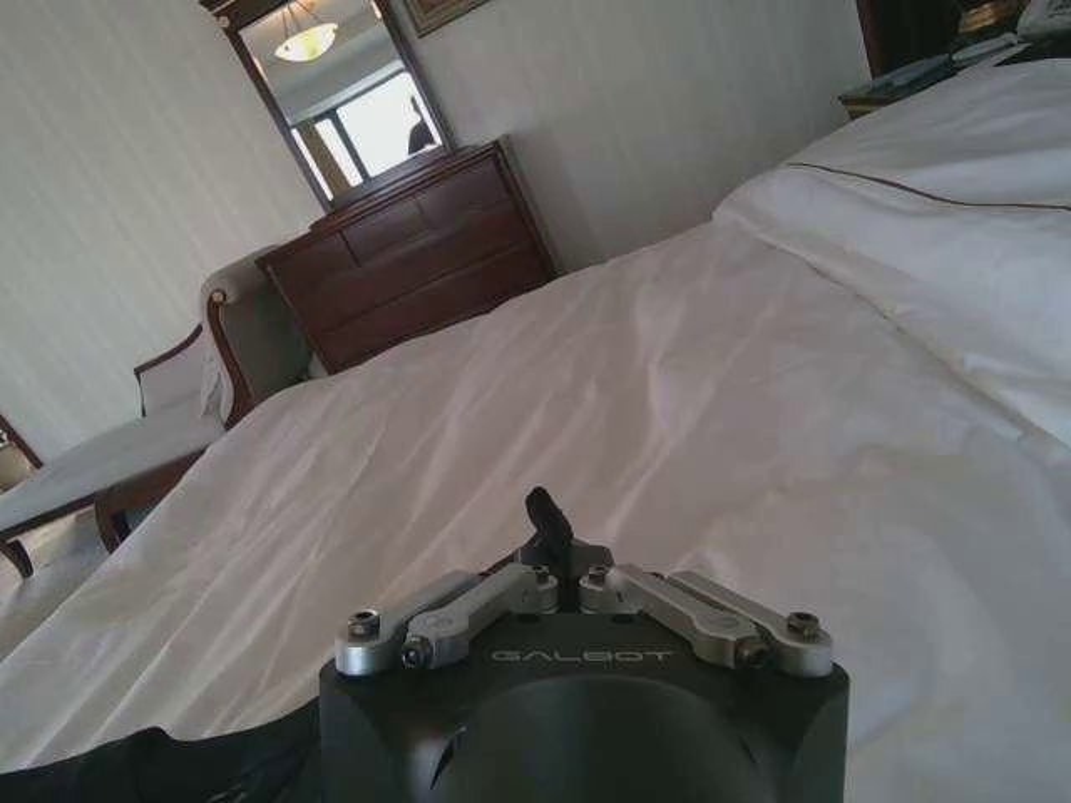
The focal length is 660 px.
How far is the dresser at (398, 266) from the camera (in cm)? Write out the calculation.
Real span ≈ 112.5 cm
Edge pixels: (295, 316), (525, 205)
Span in the image = √((525 − 295)² + (316 − 205)²) = 255 px
Depth = focal length × real span ÷ span in the image = 660 × 112.5 ÷ 255 = 291.2 cm
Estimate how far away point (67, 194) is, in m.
3.170
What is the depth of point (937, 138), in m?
0.809
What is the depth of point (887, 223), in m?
0.689
